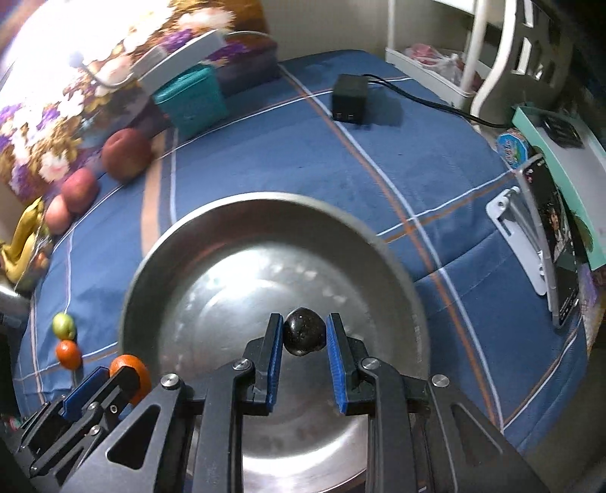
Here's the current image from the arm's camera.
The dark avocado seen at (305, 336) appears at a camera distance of 113 mm.
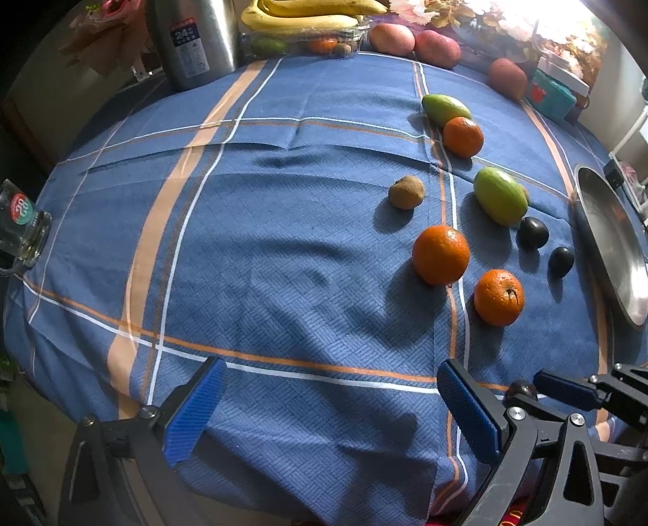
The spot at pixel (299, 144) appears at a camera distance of 196 mm.
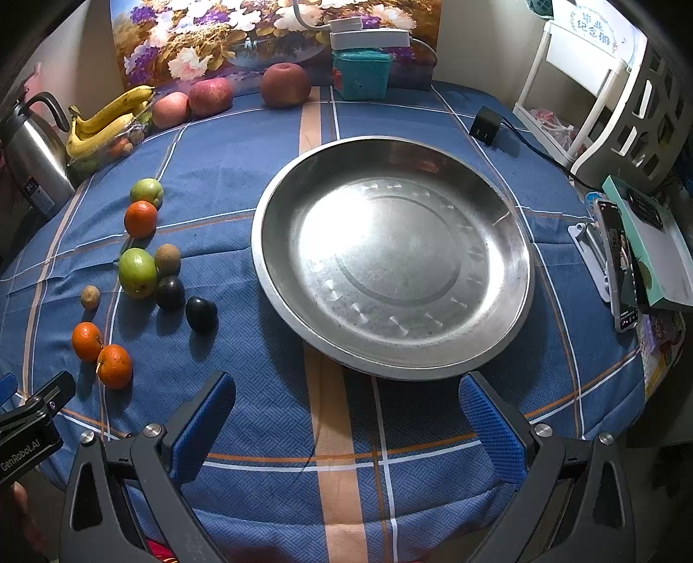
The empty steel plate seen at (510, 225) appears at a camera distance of 206 mm.
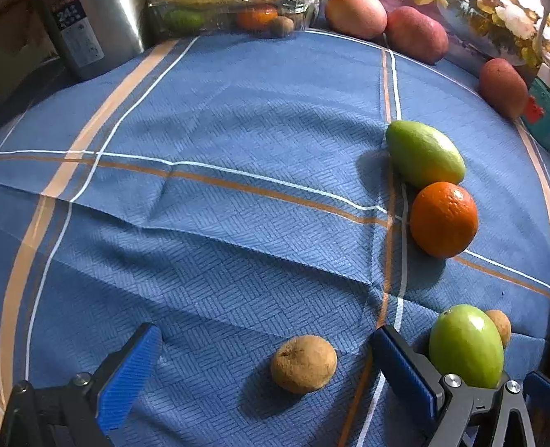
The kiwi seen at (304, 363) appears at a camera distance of 82 mm.
